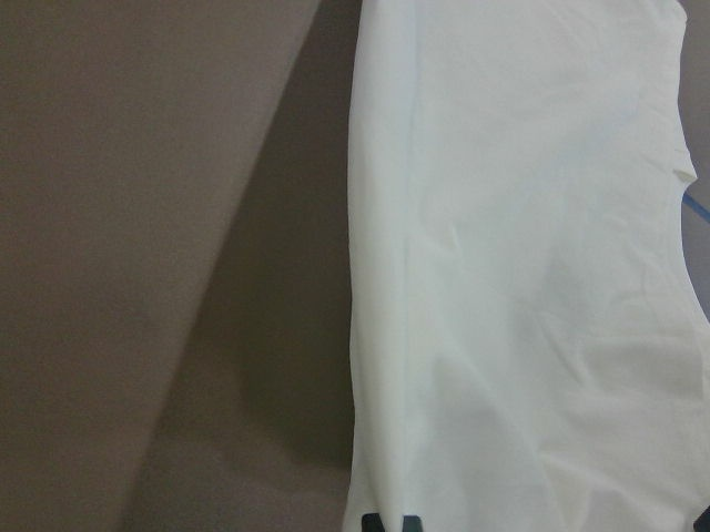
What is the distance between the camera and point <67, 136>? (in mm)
Approximately 189 millimetres
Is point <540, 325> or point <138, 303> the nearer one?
Point <138, 303>
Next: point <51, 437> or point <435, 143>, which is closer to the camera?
Point <51, 437>
